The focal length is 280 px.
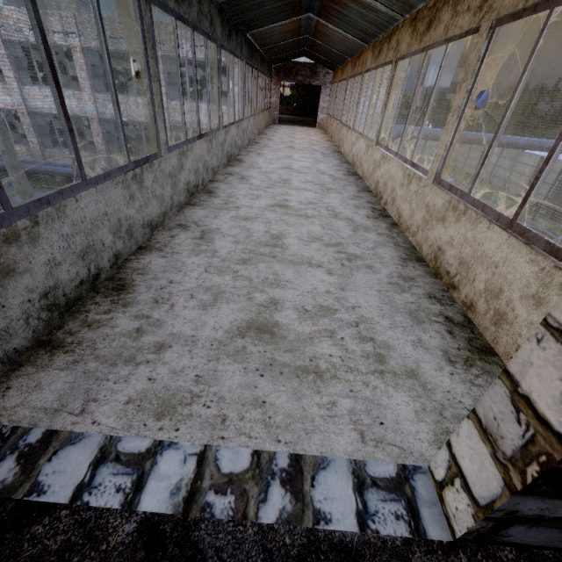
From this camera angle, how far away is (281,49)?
465 inches

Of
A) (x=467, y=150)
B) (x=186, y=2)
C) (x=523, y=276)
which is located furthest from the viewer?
(x=467, y=150)

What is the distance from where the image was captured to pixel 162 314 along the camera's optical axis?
2.30m

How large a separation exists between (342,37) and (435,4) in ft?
18.0

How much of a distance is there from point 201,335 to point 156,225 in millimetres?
2091

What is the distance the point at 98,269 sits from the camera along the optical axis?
255 centimetres

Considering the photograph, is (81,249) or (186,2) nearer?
(81,249)

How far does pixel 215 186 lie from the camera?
5406mm

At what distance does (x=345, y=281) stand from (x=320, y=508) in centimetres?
202

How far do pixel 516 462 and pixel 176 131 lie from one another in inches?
1896

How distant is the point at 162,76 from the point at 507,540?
21.4m

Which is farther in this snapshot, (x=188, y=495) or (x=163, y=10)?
(x=163, y=10)

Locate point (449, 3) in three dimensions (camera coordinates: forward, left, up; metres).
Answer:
(3.57, -2.13, 3.52)

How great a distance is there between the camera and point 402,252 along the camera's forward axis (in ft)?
12.0

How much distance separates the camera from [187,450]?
4.76ft

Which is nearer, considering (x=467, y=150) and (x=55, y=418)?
(x=55, y=418)

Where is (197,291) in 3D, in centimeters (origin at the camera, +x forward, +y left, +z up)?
(260, 78, -9)

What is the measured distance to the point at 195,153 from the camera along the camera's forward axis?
476cm

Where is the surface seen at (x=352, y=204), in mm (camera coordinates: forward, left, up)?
(5199, -1324, 1422)

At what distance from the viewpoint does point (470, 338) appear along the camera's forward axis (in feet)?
7.77

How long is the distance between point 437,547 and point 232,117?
19.9 m

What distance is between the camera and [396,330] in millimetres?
2373

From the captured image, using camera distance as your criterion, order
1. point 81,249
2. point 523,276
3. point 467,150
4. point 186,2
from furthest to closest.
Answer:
point 467,150 → point 186,2 → point 81,249 → point 523,276
